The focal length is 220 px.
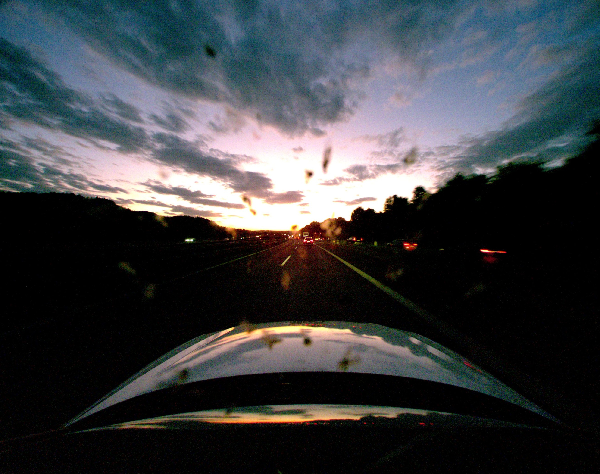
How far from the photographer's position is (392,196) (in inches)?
2061

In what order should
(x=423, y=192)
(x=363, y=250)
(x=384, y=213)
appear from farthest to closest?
(x=384, y=213) → (x=423, y=192) → (x=363, y=250)

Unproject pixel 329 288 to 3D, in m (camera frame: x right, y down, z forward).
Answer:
(0.75, 1.52, 6.63)

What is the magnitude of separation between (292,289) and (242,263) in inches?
295

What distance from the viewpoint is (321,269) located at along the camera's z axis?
412 inches

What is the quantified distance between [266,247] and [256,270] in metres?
23.2

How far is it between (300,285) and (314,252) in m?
14.5

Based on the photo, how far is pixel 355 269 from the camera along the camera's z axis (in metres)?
10.1

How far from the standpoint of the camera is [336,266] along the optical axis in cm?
1151

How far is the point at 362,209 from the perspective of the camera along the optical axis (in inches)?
2762

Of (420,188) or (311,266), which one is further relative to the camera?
(420,188)

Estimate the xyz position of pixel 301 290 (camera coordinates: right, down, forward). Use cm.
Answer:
(-8, 155, 648)

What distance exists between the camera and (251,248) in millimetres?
26241

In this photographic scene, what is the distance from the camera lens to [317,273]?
9391 mm

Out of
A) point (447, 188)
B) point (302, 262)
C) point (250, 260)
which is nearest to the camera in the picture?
point (302, 262)

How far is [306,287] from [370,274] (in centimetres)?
328

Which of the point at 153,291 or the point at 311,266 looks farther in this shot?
the point at 311,266

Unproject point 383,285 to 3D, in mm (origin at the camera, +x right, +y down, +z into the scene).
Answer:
(2383, 1495, 6766)

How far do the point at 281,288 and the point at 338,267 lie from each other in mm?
5140

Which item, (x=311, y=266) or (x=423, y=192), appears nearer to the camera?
(x=311, y=266)

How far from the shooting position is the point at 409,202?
47.8m

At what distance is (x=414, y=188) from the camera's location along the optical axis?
43540 mm

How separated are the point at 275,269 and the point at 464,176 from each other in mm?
36594
